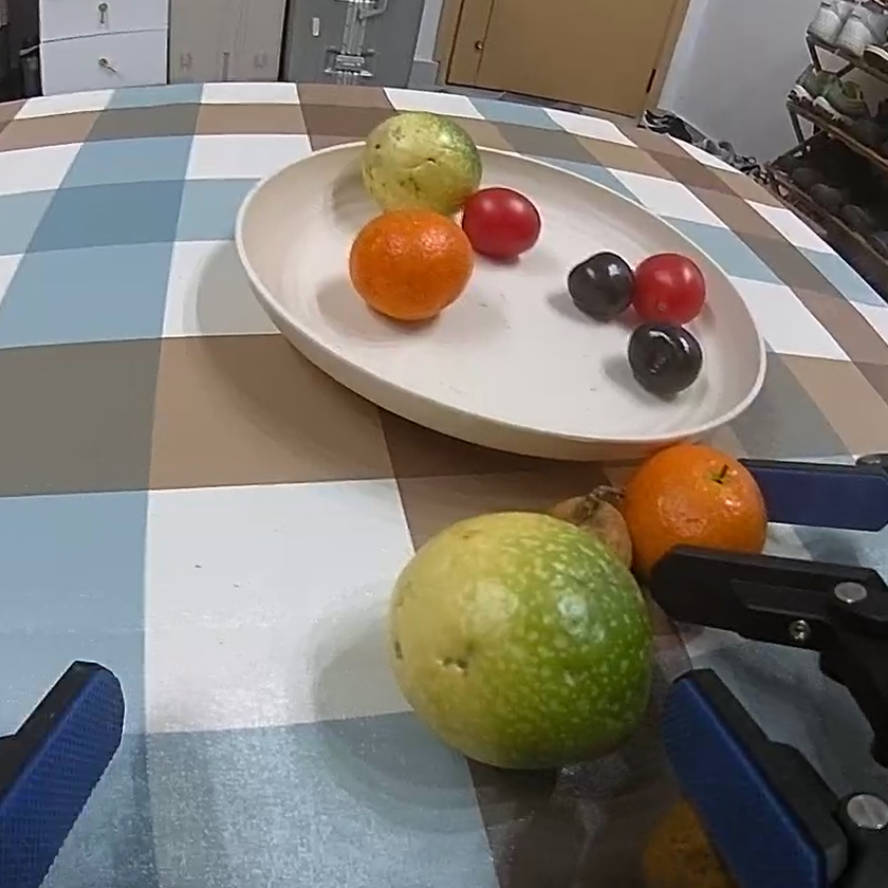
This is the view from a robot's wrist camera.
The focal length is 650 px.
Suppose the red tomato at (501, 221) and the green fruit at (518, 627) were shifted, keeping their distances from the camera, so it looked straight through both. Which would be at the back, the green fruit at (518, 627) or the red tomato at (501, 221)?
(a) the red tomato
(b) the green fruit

a

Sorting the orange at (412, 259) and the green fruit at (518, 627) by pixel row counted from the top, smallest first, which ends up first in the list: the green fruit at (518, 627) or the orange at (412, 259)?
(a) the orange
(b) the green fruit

a

